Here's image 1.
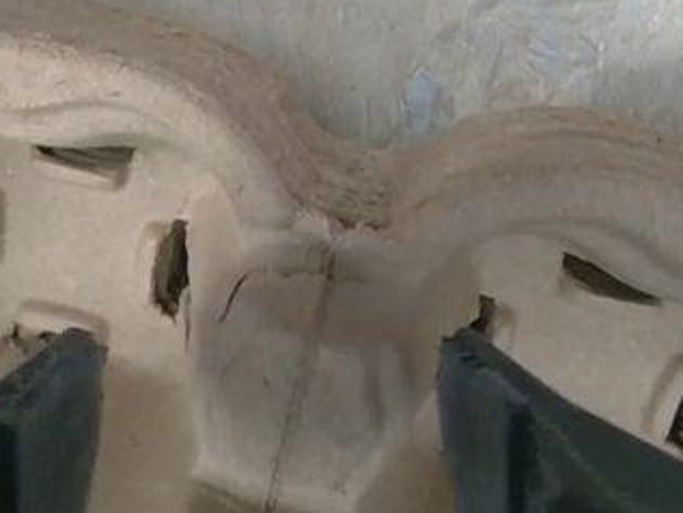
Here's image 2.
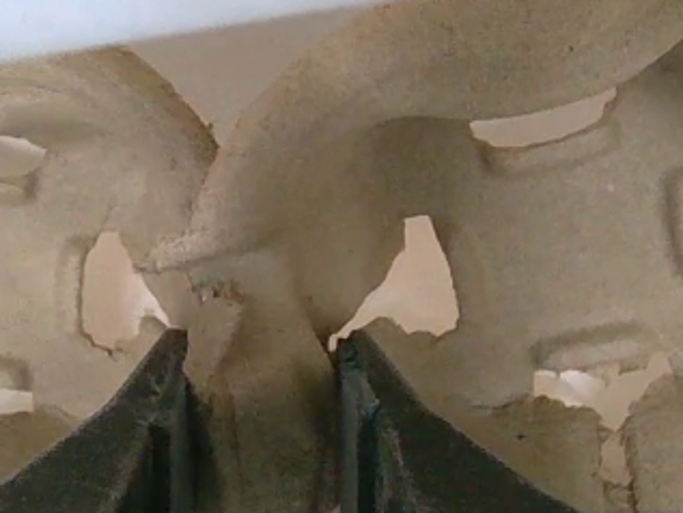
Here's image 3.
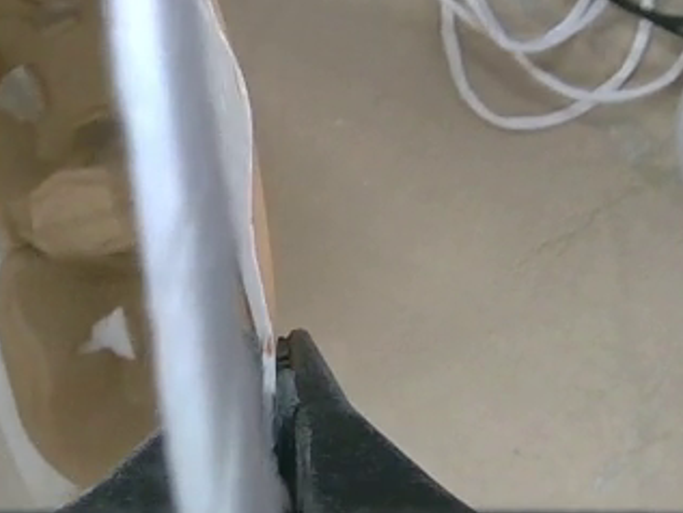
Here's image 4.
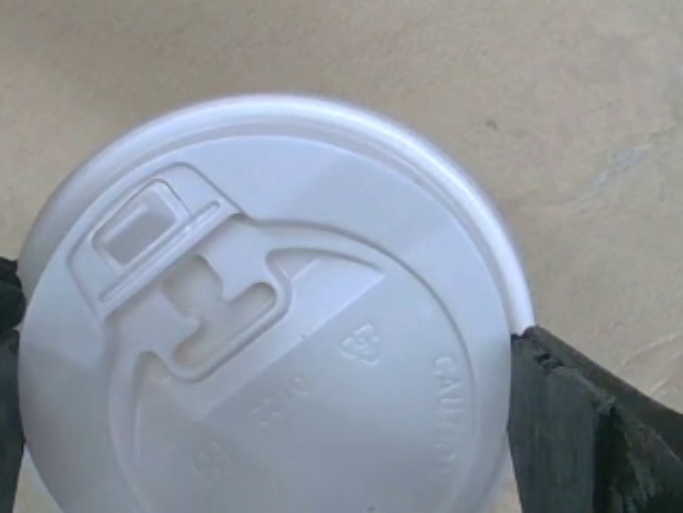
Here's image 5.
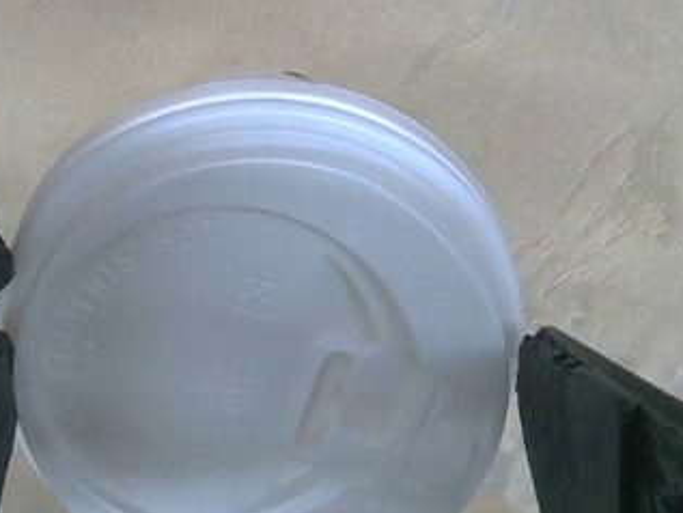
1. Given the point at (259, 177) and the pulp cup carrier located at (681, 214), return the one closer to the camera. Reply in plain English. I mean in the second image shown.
Pretty sure it's the point at (259, 177).
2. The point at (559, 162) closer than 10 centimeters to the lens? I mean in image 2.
no
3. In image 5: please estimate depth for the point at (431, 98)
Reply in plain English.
26 centimeters or so.
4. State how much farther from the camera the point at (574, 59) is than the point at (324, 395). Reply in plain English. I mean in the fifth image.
Depth difference is 11 centimeters.
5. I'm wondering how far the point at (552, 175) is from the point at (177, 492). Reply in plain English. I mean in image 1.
Just about 9 centimeters.
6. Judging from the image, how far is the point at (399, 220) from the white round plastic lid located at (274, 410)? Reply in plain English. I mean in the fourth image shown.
Best guess: 4 centimeters.
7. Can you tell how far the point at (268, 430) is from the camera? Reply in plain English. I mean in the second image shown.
Somewhere near 13 centimeters.
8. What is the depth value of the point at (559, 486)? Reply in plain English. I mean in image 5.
Roughly 13 centimeters.
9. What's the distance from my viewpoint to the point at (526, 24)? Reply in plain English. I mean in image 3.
Approximately 38 centimeters.
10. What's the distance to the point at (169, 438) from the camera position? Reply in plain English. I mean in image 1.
Around 19 centimeters.
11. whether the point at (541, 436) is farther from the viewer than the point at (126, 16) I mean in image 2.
yes
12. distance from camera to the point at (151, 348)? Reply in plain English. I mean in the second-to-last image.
The point at (151, 348) sits about 14 centimeters away.
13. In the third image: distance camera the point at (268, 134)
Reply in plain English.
Somewhere near 39 centimeters.
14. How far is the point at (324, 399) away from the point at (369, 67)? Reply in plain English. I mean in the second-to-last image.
roughly 13 centimeters
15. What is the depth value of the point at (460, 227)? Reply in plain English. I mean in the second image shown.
Maybe 16 centimeters.
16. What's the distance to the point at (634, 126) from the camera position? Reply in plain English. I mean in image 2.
Roughly 15 centimeters.
